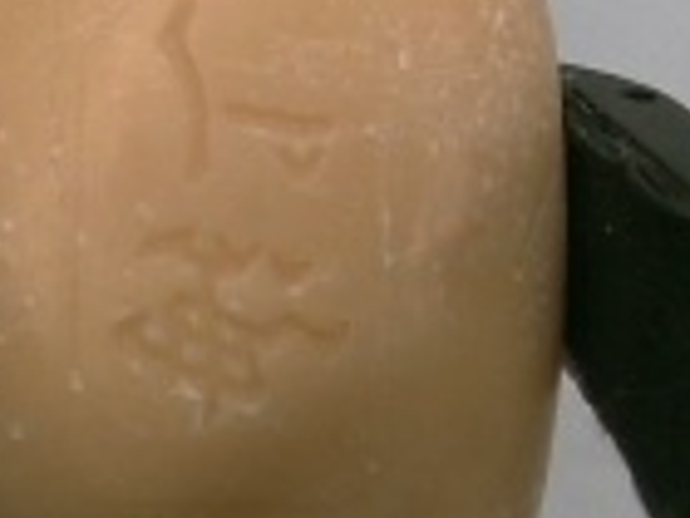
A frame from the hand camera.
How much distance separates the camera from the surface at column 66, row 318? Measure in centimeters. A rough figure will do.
It's 8 cm away.
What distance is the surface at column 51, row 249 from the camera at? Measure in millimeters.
It's 77 mm away.
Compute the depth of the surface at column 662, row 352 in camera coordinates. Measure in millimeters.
Approximately 88 mm.
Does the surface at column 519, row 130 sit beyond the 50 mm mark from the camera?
Yes
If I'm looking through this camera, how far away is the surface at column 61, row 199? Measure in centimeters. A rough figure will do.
Its depth is about 8 cm.
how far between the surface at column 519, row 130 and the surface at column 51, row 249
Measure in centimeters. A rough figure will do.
Around 4 cm.
